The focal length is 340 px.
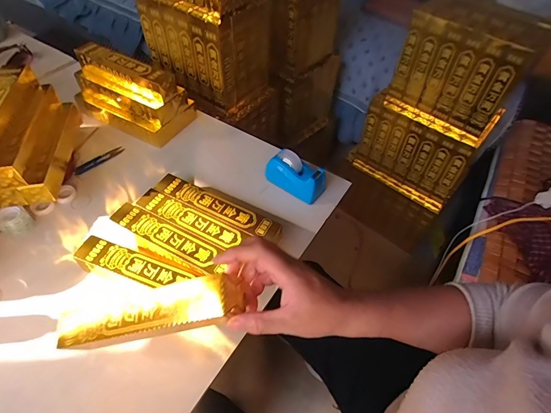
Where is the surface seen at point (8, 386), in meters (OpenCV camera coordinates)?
(-0.344, 0.233, 0.444)

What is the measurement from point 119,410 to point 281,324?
24.5 cm

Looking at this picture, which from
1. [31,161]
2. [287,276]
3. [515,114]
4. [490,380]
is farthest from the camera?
[515,114]

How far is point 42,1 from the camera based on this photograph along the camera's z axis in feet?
5.35

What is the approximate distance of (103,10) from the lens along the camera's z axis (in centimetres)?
145.9

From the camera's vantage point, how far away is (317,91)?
1238 mm

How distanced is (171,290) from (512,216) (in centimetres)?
86.1

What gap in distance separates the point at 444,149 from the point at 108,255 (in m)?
0.83

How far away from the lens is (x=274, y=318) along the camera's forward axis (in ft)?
1.10

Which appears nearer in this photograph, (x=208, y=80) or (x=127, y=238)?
(x=127, y=238)

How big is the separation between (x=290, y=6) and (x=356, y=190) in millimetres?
607

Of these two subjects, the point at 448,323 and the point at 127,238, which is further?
the point at 127,238

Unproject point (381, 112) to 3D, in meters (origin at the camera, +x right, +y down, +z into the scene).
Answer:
(0.300, -0.266, 0.961)

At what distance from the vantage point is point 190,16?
733mm

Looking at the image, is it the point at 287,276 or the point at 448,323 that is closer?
the point at 287,276

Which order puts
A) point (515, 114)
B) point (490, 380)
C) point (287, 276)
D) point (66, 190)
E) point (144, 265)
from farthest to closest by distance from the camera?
point (515, 114)
point (66, 190)
point (144, 265)
point (287, 276)
point (490, 380)

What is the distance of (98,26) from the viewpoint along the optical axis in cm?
156.1

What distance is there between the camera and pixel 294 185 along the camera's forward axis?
0.64 metres

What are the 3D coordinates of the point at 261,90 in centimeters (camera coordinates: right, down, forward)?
(-4.0, -33.0, 97.0)

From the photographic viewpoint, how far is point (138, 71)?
679mm

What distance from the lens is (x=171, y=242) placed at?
530 mm

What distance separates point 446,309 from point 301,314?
0.17 meters

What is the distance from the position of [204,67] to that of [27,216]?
0.48m
